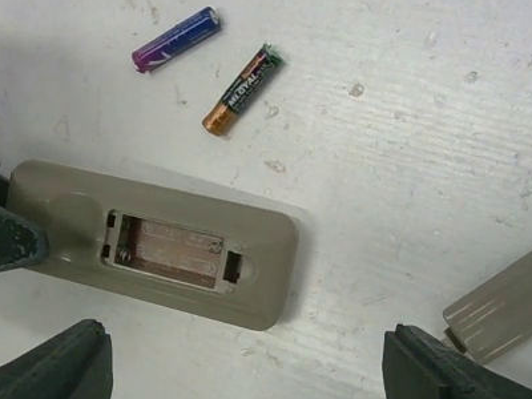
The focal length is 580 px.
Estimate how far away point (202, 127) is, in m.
0.251
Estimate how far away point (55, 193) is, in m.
0.266
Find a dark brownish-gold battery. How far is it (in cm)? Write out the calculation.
Position in the image: (232, 103)
Endpoints: (209, 132), (273, 52)
Size in the image = sqrt((273 - 209)**2 + (132 - 52)**2) = 102 px
True size ~ 4.2 cm
Depth = focal length * true size / size in the image = 580 * 4.2 / 102 = 23.9 cm
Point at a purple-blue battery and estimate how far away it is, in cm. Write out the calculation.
Position in the image: (197, 28)
Endpoints: (136, 65), (217, 16)
Size in the image = sqrt((217 - 136)**2 + (65 - 16)**2) = 95 px
True size ~ 4.4 cm
Depth = focal length * true size / size in the image = 580 * 4.4 / 95 = 26.9 cm
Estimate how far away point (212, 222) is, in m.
0.236
